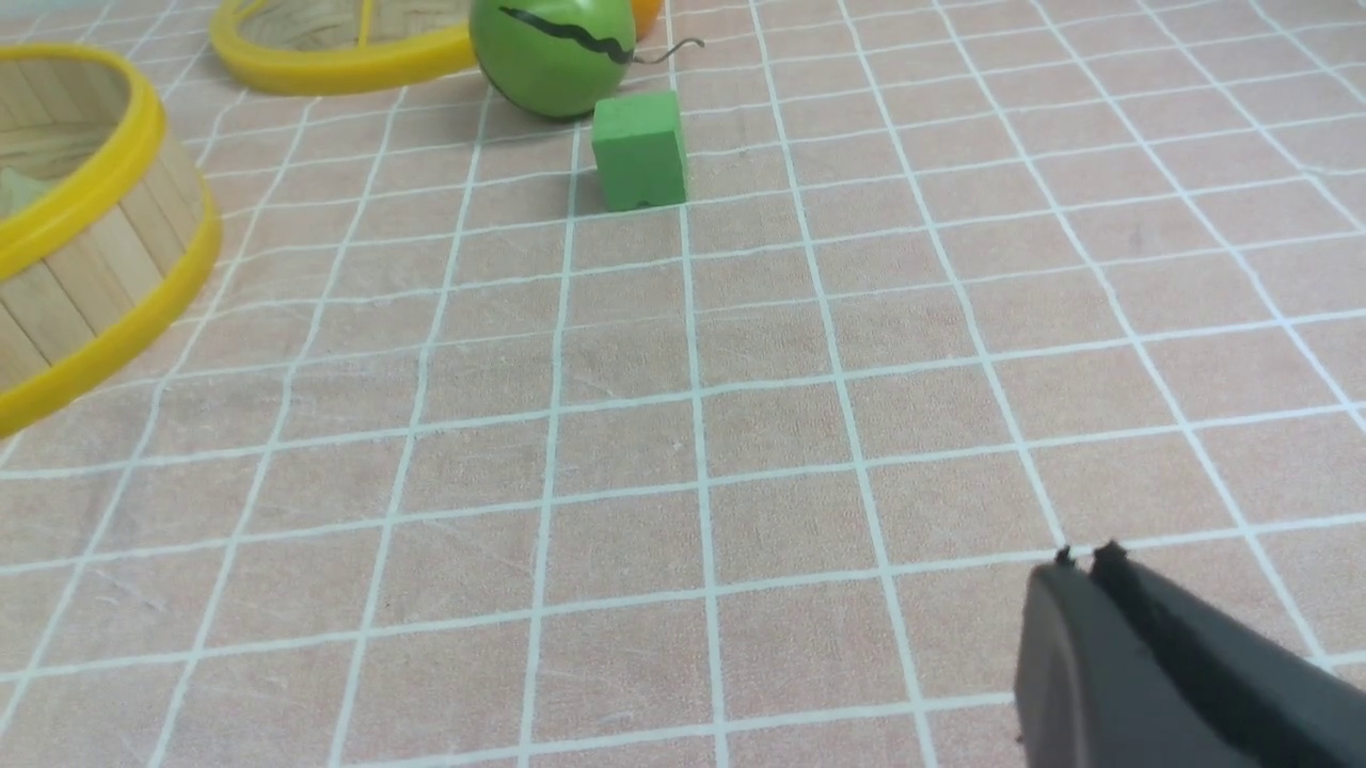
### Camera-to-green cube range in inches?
15.7

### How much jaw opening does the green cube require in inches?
1.4

